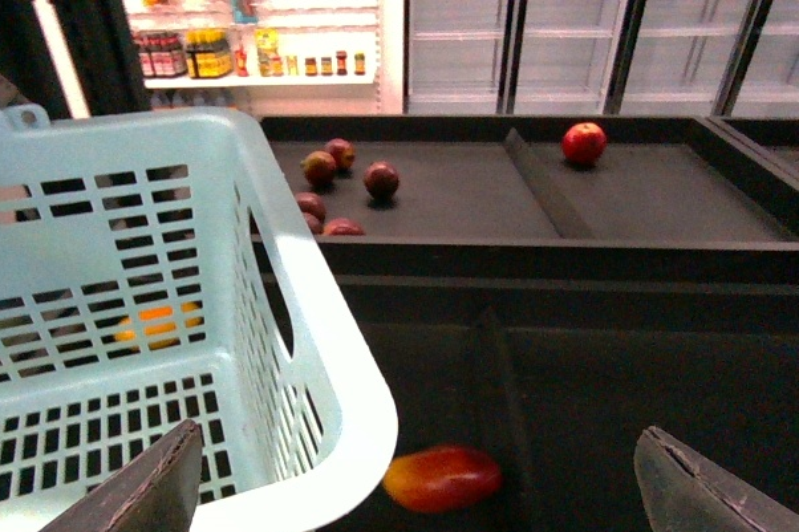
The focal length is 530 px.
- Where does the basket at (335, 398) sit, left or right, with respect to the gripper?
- Left
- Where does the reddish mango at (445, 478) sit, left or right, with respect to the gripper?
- Right
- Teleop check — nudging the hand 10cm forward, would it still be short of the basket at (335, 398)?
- Nope
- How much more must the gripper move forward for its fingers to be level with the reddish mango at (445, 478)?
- 0.284m
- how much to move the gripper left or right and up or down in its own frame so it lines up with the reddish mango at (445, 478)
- Right: 0.058m, down: 0.306m
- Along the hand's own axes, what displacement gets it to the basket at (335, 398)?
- Left: 0.022m, down: 0.042m, forward: 0.067m
